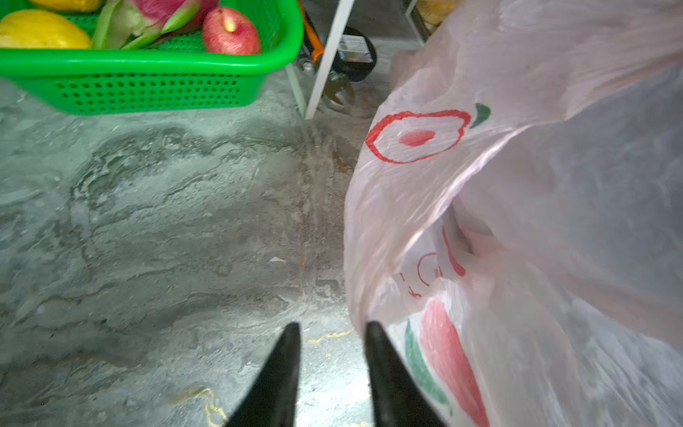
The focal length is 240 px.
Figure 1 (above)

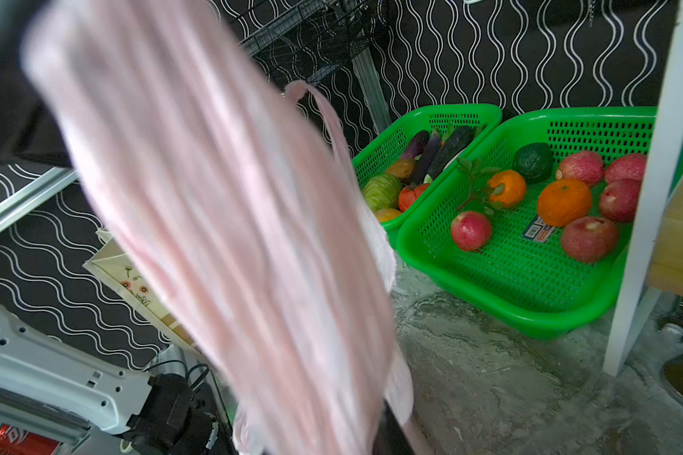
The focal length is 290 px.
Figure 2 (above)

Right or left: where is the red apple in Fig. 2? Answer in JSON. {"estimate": "right"}
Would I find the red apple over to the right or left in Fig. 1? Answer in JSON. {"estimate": "left"}
